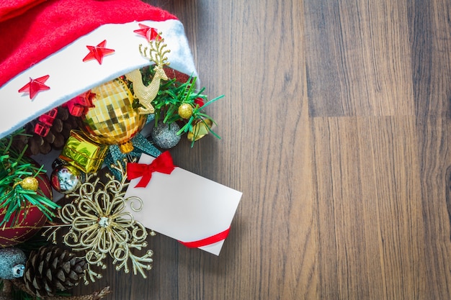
required jaw opening for the gold glitter snowflake ornament at (104, 225) = 9.6 cm
true length of the gold reindeer ornament at (159, 75) = 6.6 cm
max dimension of the gift tag = 9.6 cm
true width of the gold glitter bauble at (113, 116) = 5.8 cm
range to the gold glitter bauble at (113, 116) = 51.4 cm
